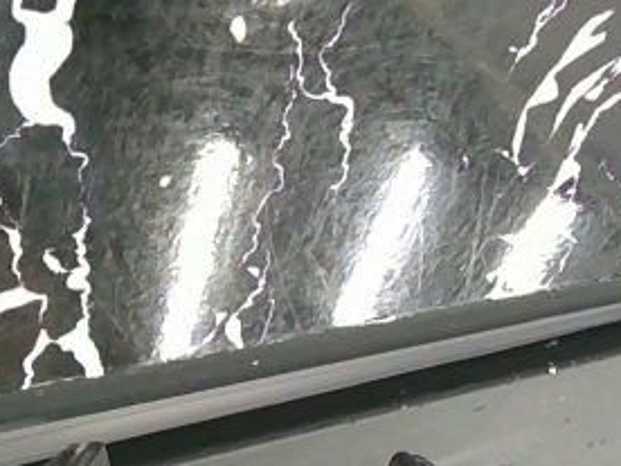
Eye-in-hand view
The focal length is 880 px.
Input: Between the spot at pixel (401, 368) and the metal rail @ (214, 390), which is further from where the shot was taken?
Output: the spot at pixel (401, 368)
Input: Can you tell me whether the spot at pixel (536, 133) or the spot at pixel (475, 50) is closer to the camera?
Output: the spot at pixel (475, 50)
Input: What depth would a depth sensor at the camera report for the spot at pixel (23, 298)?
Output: about 15.7 centimeters
